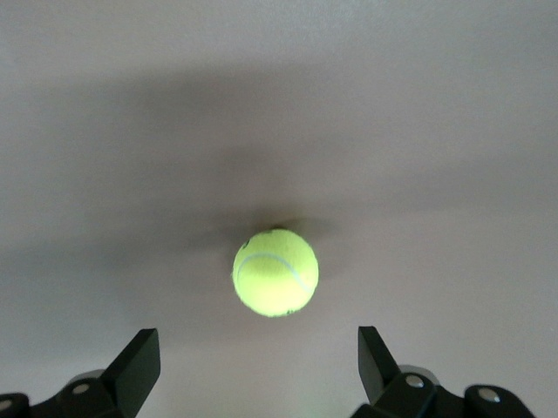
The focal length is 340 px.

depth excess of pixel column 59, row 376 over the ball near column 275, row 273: 122 millimetres
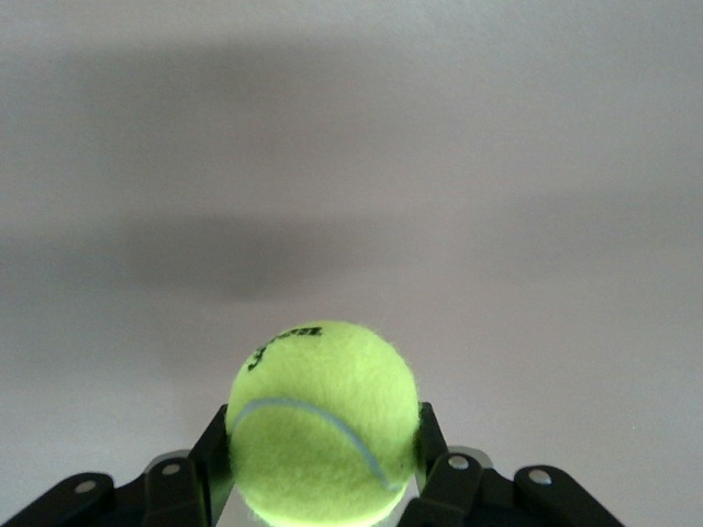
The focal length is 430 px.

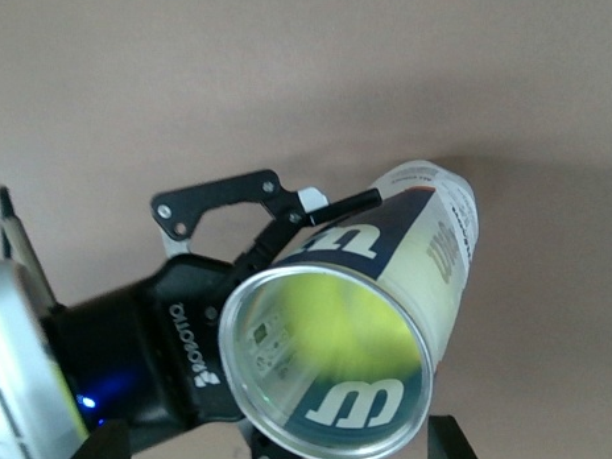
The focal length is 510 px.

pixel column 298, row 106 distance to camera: 378 millimetres
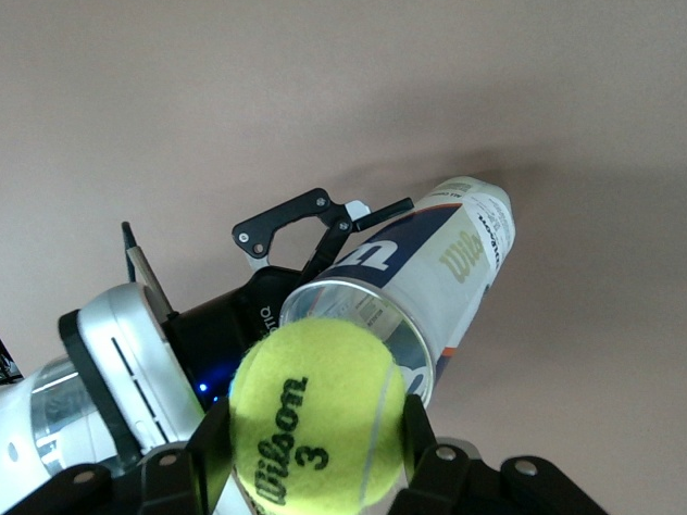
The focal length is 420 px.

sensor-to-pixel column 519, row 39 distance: 285 millimetres
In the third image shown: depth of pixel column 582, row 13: 280 millimetres
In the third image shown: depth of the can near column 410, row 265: 201 millimetres
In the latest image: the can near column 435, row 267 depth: 205 millimetres
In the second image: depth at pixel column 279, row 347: 142 millimetres
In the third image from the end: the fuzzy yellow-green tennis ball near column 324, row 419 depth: 123 millimetres
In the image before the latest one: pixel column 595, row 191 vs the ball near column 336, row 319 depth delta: 61 millimetres
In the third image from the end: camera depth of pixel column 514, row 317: 344 millimetres
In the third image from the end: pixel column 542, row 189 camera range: 288 millimetres
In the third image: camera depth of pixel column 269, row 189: 254 millimetres
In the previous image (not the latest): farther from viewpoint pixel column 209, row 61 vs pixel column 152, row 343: Pixel column 209, row 61
